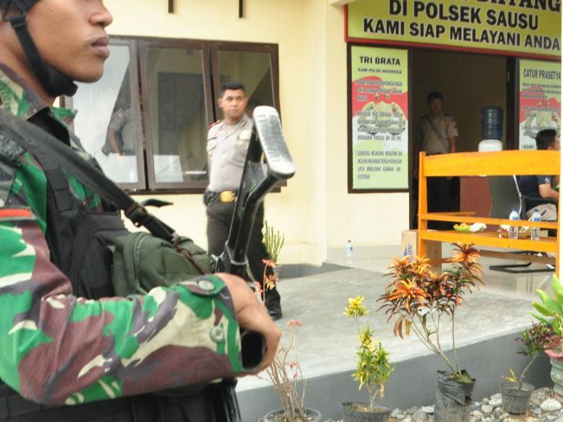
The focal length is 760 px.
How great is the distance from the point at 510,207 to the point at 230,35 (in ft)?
10.5

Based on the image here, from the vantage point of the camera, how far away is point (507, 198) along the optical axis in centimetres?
689

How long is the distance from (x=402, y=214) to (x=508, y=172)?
8.56 feet

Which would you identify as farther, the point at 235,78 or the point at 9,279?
the point at 235,78

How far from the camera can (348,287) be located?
6.55 meters

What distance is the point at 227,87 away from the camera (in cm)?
541

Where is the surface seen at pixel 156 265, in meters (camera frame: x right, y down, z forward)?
(-0.19, 0.08, 1.17)

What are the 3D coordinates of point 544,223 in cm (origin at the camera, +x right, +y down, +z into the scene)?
(187, 9, 531)

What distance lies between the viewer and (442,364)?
14.6 feet

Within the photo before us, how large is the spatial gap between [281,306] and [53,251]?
4.88 m

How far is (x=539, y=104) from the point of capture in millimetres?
8844

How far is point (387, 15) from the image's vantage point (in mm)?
7910

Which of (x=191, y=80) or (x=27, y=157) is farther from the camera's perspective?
(x=191, y=80)

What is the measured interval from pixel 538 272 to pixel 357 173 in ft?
6.74

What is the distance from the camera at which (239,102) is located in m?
5.46

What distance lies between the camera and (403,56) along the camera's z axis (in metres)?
8.04

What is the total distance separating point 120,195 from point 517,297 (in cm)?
498

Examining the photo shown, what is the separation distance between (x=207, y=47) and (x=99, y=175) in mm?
6548

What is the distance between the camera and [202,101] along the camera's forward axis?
24.7ft

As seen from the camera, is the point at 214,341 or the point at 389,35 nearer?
the point at 214,341

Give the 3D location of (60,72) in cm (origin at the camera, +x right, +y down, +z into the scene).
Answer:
(-36, -22, 124)
